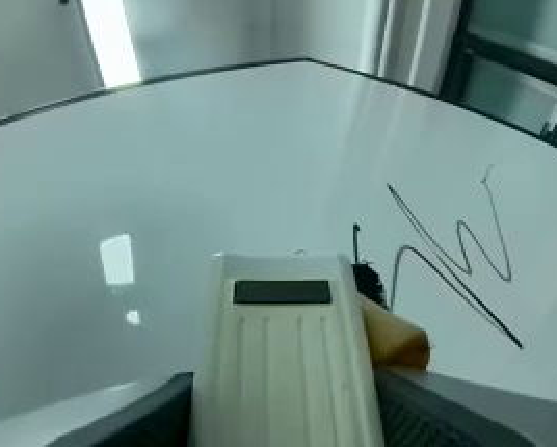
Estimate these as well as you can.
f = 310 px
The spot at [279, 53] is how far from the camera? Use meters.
around 2.438m
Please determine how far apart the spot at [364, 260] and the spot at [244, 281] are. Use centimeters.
around 9.8cm
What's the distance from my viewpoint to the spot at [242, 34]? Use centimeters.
around 221.4cm
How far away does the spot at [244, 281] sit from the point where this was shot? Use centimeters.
around 9.5cm
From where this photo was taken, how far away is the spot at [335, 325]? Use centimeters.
around 8.9cm
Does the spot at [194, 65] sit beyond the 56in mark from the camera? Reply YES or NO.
YES
